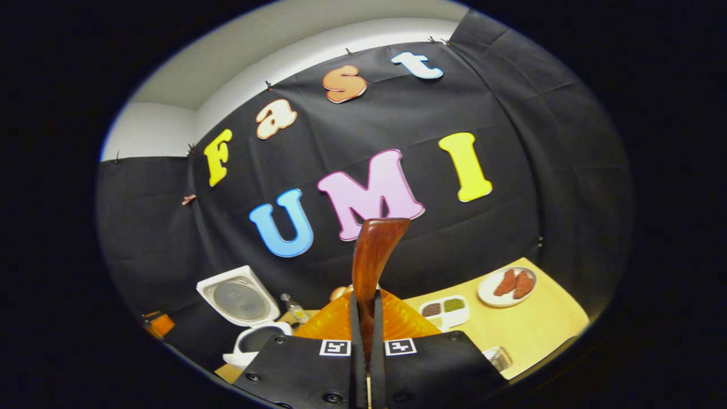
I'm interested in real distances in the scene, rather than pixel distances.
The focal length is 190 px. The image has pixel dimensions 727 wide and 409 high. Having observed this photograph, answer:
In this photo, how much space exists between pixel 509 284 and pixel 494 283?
6.2 centimetres

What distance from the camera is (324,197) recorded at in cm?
73.2

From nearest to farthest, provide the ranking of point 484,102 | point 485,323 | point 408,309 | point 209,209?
point 408,309 < point 485,323 < point 484,102 < point 209,209

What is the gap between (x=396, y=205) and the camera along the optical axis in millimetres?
684

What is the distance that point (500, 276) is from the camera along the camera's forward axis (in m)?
0.450

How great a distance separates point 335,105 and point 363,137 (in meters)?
0.230

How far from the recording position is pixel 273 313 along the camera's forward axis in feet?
1.491

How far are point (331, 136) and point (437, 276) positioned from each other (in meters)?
0.800

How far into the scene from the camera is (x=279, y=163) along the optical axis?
2.451ft

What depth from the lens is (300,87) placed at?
0.693m

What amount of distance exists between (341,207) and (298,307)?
51.9 cm

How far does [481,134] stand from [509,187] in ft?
0.921

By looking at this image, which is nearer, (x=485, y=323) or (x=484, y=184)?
(x=485, y=323)

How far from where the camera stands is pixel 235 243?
0.772 m

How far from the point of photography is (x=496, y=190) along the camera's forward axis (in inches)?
23.87

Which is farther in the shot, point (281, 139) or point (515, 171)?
point (281, 139)

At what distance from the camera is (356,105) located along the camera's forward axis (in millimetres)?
667

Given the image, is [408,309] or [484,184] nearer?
[408,309]

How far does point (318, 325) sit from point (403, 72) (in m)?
0.981

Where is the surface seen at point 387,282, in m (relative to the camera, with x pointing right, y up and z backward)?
(0.100, -0.357, -0.711)

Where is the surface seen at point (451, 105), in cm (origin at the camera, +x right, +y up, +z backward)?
(37.4, 49.9, -59.8)

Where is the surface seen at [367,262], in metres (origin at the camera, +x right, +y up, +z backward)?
(0.002, -0.039, -0.110)

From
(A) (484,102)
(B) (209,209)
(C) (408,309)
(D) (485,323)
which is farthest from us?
(B) (209,209)
